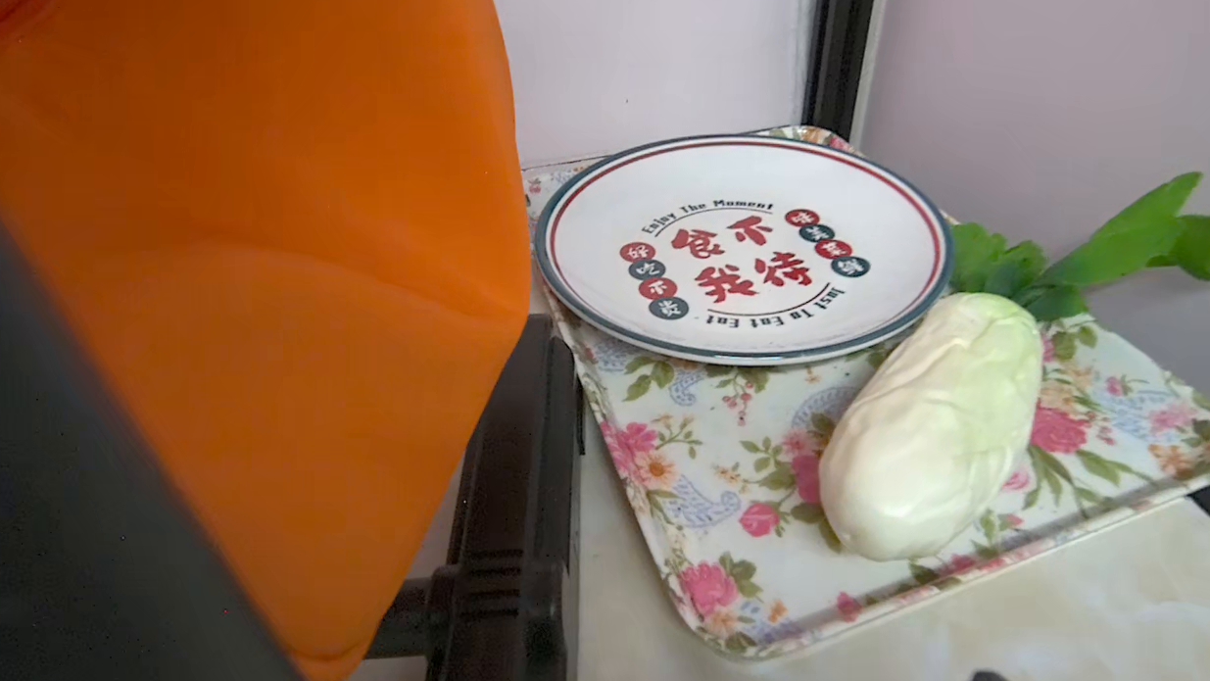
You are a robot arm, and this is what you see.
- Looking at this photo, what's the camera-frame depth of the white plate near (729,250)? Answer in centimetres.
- About 34.6 centimetres.
